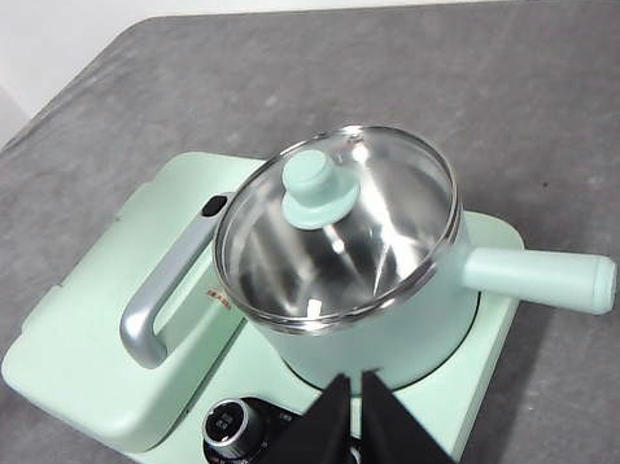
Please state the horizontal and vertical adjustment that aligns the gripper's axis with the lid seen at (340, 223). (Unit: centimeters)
0.8 cm left, 3.6 cm down.
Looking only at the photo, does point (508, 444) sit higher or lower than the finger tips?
Lower.
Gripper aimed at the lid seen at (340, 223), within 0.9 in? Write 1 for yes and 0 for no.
0
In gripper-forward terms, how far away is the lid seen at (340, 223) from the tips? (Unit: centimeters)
Approximately 22.0 cm.
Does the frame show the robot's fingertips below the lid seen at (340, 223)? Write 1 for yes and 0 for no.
1.
